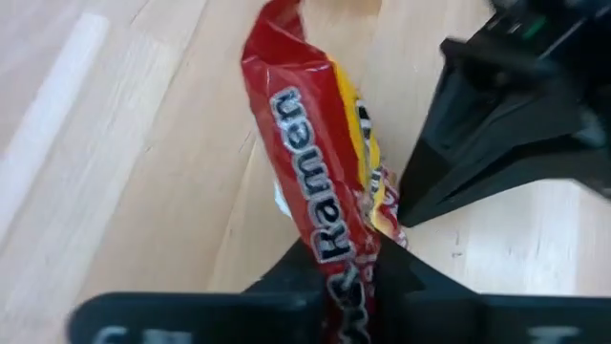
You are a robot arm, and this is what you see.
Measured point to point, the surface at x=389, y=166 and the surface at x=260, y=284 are 0.132 metres apart.
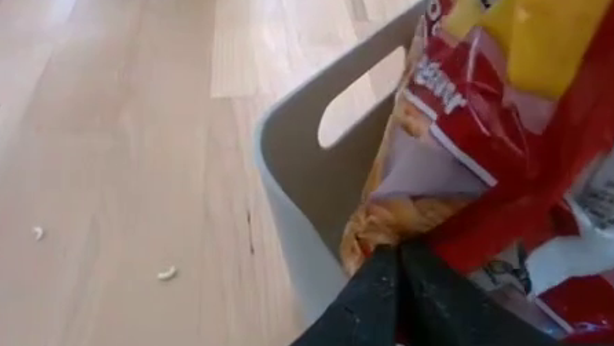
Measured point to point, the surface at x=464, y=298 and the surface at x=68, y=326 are 0.141 metres apart.
